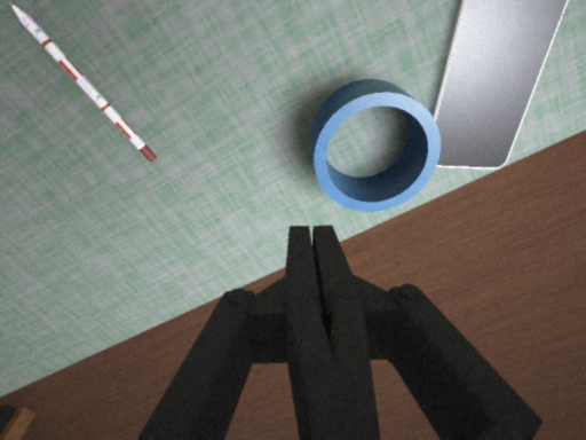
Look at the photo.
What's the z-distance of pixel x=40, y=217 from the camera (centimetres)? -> 34.9
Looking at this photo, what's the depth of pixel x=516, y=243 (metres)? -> 1.324
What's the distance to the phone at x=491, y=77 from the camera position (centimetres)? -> 28.3
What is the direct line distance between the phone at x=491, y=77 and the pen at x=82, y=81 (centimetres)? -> 31.4
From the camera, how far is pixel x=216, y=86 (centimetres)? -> 29.0
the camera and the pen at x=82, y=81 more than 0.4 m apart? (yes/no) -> no
